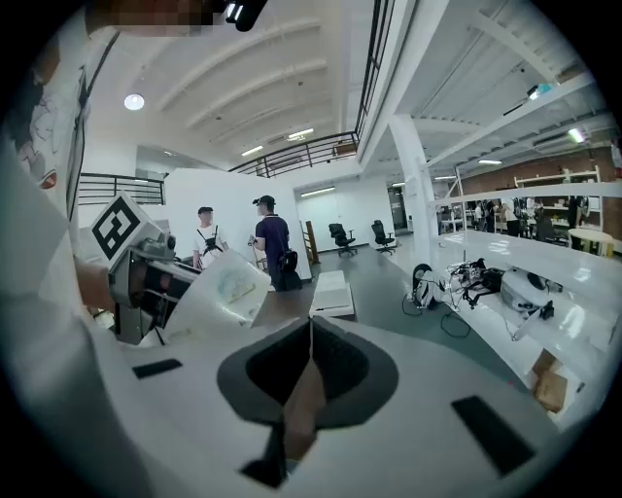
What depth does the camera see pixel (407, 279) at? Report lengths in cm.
Somewhere near 215.1 cm.
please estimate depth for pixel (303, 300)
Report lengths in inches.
Depth: 30.6 in.
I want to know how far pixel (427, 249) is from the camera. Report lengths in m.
Depth: 1.612 m.
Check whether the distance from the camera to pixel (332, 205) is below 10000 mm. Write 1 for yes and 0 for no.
1
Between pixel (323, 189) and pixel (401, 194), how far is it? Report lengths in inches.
Best guess: 149.2 in.
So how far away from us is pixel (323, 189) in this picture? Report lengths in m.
It's 4.969 m away.
